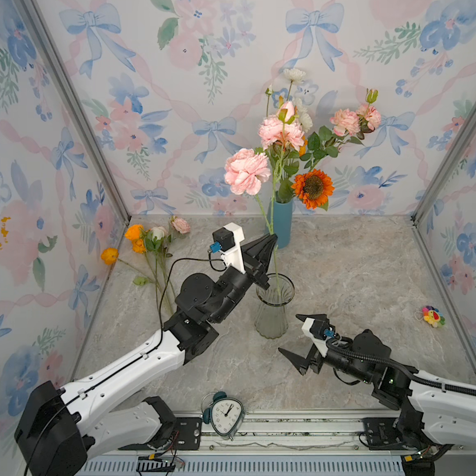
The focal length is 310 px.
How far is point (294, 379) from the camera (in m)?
0.845
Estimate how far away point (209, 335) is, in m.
0.551
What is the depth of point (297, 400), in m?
0.812
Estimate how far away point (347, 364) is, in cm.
65.7
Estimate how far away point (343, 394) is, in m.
0.821
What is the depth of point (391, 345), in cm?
90.6
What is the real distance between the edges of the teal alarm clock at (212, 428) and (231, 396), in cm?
8.0
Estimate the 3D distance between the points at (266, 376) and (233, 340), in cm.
14.3
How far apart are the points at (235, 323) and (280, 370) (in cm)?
19.2
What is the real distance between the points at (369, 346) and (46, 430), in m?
0.534
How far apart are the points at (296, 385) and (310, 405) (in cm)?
6.0
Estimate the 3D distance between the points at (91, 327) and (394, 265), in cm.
105.3
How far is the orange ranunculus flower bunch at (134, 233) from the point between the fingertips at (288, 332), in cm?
69.1
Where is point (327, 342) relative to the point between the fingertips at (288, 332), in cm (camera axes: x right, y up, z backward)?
8.1, -0.4, 6.4
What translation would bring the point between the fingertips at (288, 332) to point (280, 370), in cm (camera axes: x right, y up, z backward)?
-0.9, -14.0, -11.6
